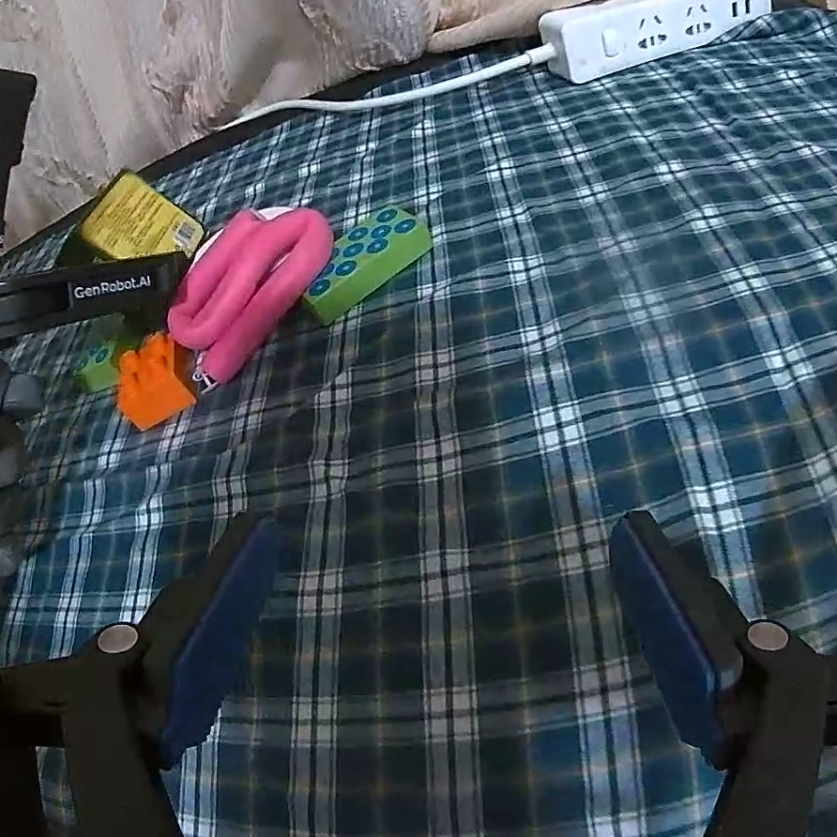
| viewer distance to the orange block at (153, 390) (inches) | 9 |
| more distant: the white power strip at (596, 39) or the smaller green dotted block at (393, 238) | white power strip |
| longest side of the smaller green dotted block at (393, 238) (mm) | 59 |
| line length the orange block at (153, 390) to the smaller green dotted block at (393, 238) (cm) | 12 |
